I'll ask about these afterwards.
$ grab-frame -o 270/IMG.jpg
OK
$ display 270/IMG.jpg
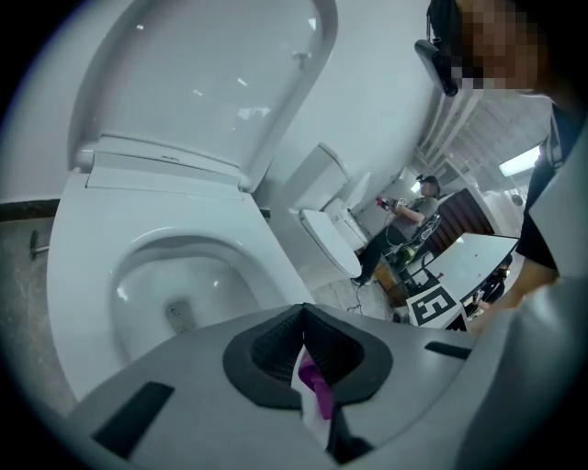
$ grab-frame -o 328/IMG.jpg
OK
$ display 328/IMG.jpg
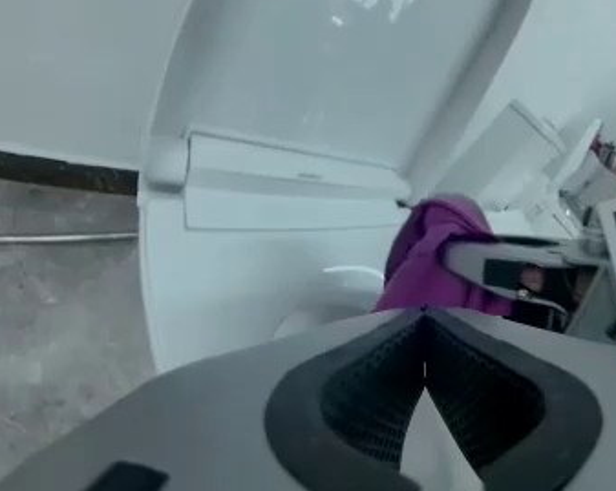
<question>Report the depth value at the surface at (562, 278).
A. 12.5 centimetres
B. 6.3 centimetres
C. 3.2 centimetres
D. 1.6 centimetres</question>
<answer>A. 12.5 centimetres</answer>
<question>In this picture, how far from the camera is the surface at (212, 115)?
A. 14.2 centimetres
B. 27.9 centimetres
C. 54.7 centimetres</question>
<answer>B. 27.9 centimetres</answer>
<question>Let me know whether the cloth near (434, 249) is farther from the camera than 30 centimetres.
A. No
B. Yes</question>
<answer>A. No</answer>
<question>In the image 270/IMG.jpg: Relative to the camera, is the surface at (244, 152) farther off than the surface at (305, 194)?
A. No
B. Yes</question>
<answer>A. No</answer>
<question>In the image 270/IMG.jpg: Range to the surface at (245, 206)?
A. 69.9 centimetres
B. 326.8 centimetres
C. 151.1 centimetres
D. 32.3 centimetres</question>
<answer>D. 32.3 centimetres</answer>
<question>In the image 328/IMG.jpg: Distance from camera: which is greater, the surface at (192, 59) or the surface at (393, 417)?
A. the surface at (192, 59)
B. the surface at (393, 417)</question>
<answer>A. the surface at (192, 59)</answer>
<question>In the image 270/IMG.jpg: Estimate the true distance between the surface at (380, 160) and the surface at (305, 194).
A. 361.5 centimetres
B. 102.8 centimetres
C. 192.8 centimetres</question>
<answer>C. 192.8 centimetres</answer>
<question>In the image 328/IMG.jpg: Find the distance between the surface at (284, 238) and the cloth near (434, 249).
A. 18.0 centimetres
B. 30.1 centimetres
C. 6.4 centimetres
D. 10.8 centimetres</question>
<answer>A. 18.0 centimetres</answer>
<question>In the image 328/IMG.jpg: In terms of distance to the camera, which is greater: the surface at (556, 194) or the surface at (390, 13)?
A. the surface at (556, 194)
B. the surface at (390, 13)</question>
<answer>A. the surface at (556, 194)</answer>
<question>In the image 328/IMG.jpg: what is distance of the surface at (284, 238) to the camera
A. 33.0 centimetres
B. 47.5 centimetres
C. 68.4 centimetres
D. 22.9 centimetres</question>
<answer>A. 33.0 centimetres</answer>
